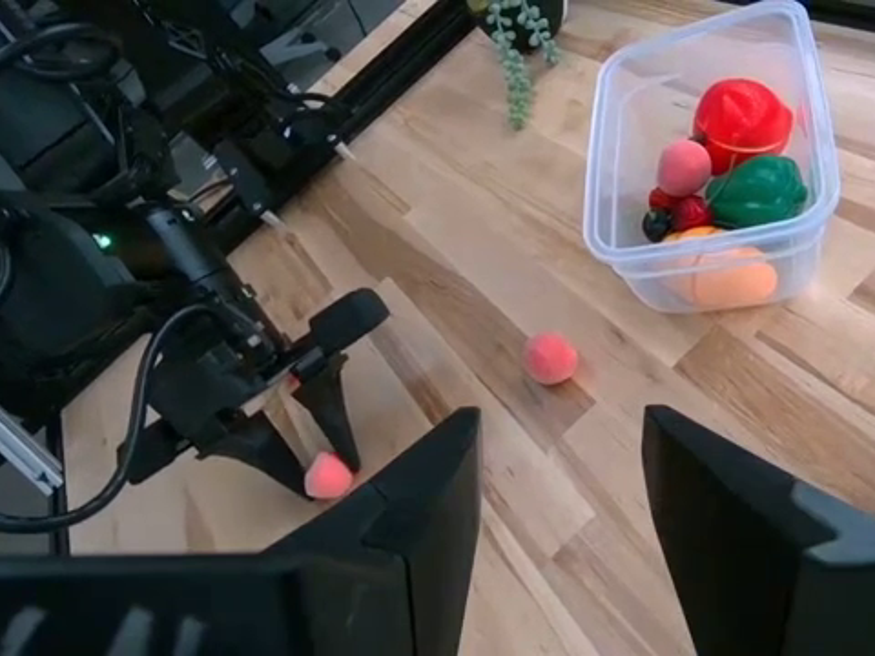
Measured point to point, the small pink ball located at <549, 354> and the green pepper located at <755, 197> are 14.7 centimetres apart.
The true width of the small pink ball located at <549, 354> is 3.1 centimetres.
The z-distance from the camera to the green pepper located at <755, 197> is 32.9 centimetres.
